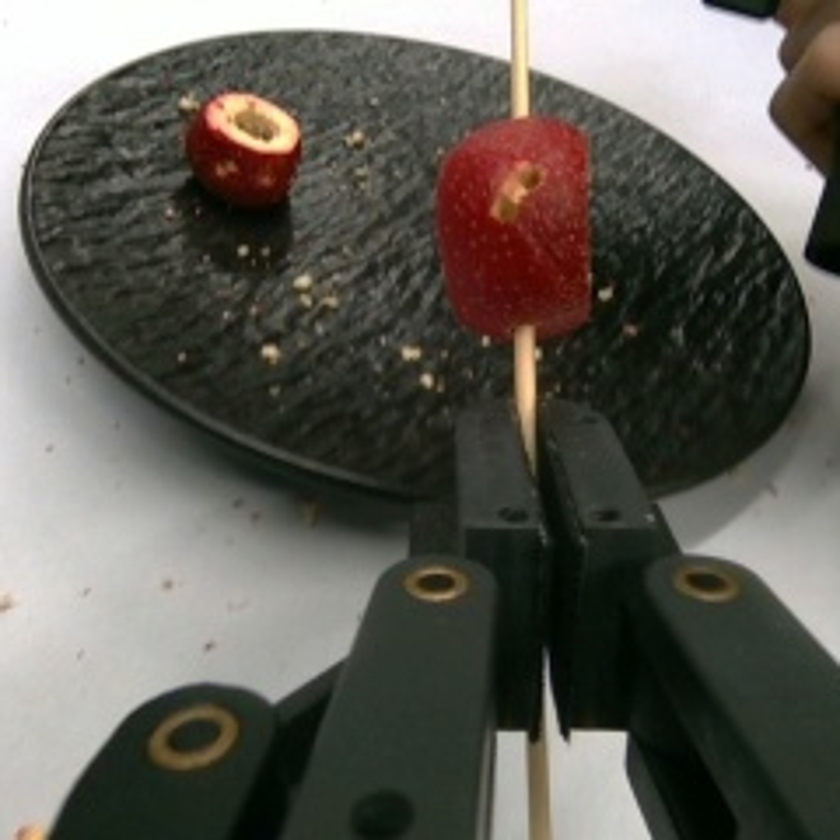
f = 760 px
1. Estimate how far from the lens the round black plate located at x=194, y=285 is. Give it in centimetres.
approx. 17.7 centimetres
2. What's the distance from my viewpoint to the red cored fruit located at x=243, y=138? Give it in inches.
approx. 7.6 inches
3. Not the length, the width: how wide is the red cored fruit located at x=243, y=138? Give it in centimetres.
approx. 2.7 centimetres
